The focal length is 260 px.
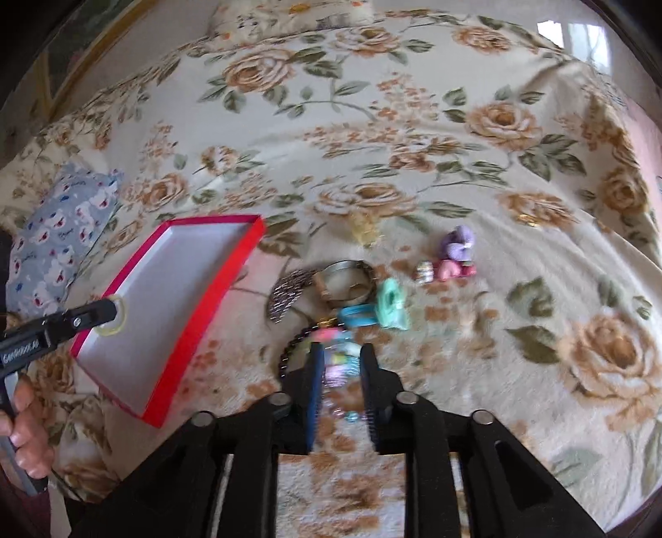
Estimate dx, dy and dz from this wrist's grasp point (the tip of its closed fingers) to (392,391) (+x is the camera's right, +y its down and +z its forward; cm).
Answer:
(1.9, 0.1, -4.7)

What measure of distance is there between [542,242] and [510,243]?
53mm

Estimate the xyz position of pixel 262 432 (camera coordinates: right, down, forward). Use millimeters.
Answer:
(-21, 42, 61)

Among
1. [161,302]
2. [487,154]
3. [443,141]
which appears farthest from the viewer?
[443,141]

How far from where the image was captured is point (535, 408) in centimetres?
12.0

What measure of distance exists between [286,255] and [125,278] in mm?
272

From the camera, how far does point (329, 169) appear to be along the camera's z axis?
44.2 centimetres

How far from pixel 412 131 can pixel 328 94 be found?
202 mm

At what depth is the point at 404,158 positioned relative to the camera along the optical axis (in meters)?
0.43

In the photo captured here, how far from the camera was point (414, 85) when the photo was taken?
41.4 cm

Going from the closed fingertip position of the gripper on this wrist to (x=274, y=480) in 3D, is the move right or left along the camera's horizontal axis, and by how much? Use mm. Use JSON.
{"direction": "left", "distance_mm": 17}

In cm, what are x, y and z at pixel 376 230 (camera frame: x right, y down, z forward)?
(4.5, -5.9, 27.8)

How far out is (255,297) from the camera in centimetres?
26.1

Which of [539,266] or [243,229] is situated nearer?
[539,266]

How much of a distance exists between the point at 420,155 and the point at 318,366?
0.46m

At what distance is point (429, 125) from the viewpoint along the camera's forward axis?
444mm

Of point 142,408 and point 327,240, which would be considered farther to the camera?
point 327,240

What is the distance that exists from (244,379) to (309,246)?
17.4 cm

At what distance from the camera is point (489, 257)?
0.23 metres

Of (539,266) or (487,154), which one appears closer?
(539,266)

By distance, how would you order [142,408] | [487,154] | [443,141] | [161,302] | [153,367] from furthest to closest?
[443,141] → [487,154] → [161,302] → [153,367] → [142,408]

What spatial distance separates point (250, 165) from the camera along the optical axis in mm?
526

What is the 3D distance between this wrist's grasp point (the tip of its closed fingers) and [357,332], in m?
0.08

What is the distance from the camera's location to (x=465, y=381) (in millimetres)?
154

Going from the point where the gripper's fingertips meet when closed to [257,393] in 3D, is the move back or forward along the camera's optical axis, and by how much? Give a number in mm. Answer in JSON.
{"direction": "forward", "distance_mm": 46}

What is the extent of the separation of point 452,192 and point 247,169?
0.44 metres

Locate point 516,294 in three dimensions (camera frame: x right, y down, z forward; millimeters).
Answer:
(169, 11, 195)
